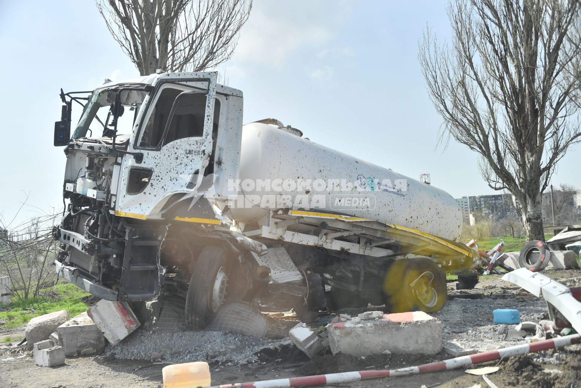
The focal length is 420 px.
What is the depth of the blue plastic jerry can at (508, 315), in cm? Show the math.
Edges: (493, 316), (520, 317)
True size ≈ 37.3 cm
Size in pixels = sqrt((520 - 493)^2 + (317 - 316)^2) = 27 px
Depth = focal length * true size / size in pixels = 420 * 37.3 / 27 = 580.2 cm
